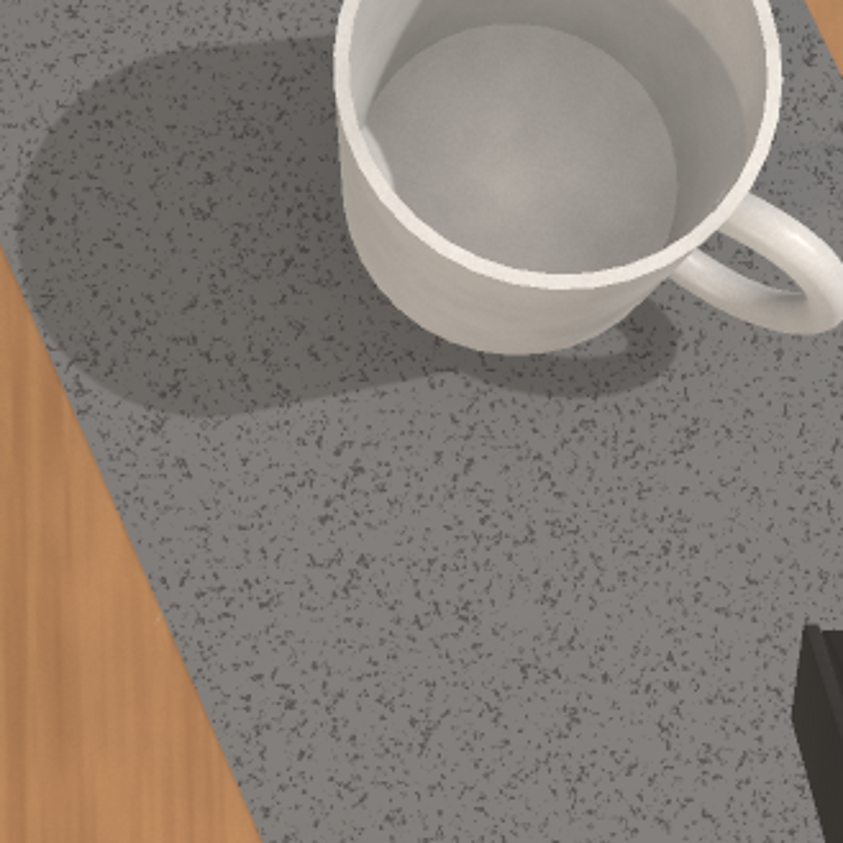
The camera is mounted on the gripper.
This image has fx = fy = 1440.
**Question:** Is the separation between the mug and the tool tip below 10 cm? Write 1 for yes and 0 for no.
**Answer:** 0

**Question:** The point at x=129, y=162 sideways from the fingers: how far (cm)? Positive means left.
**Answer:** 8.2

**Question:** With 10 cm more along my pointing direction, would I still be short of the point at x=129, y=162? Write 1 for yes and 0 for no.
**Answer:** 1

**Question:** Distance of the point at x=216, y=144 from the gripper fingertips (cm)?
**Answer:** 24.3

